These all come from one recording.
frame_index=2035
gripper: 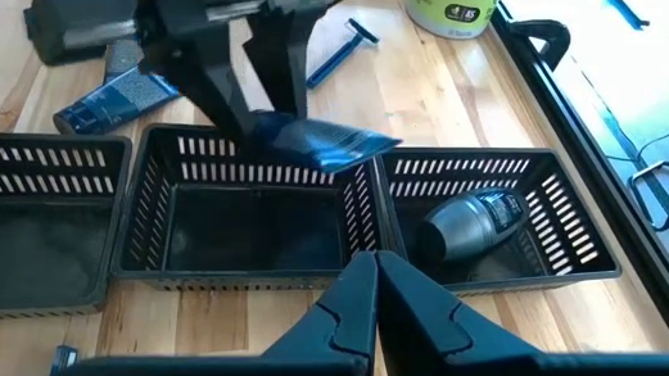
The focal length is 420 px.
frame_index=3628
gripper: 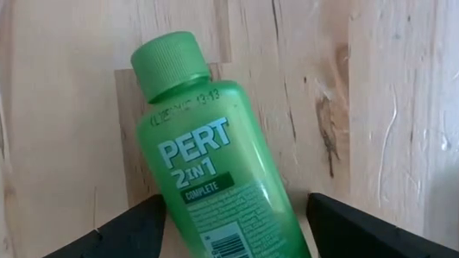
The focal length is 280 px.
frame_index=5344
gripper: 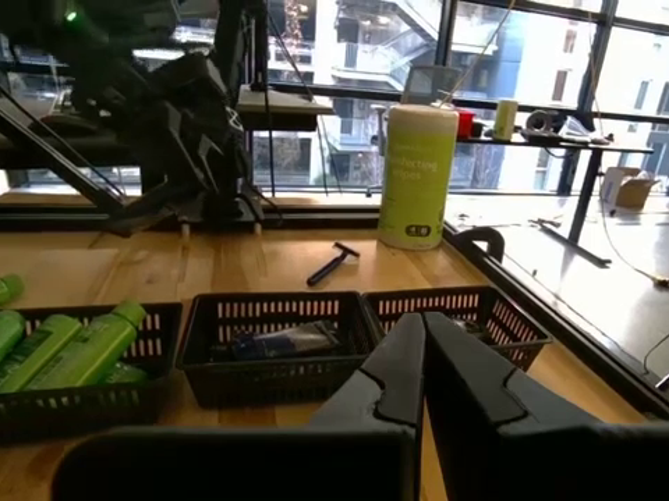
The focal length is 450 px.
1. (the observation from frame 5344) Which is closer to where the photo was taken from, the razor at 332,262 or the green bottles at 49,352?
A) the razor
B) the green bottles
B
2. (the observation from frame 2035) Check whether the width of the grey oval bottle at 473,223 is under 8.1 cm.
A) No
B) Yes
B
